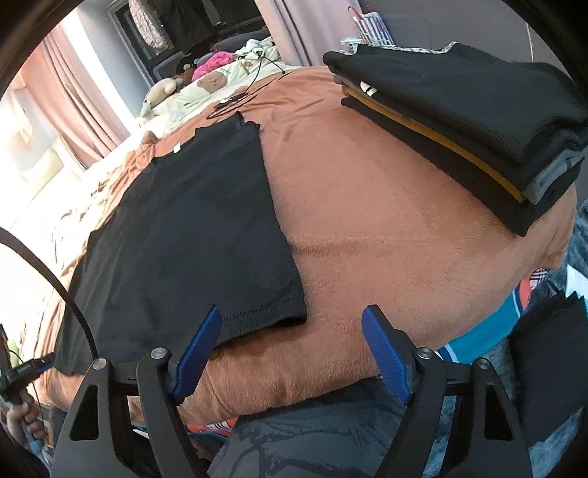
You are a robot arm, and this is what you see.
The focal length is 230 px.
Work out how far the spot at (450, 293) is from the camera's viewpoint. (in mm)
Around 130 mm.
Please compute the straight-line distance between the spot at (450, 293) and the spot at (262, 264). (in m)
Somewhere around 0.136 m.
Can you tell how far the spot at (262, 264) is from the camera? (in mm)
That's 169 mm.
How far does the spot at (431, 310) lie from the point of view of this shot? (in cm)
13.0 cm or so.
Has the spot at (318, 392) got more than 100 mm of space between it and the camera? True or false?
True
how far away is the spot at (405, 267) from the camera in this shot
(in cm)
Maybe 14.9 cm.
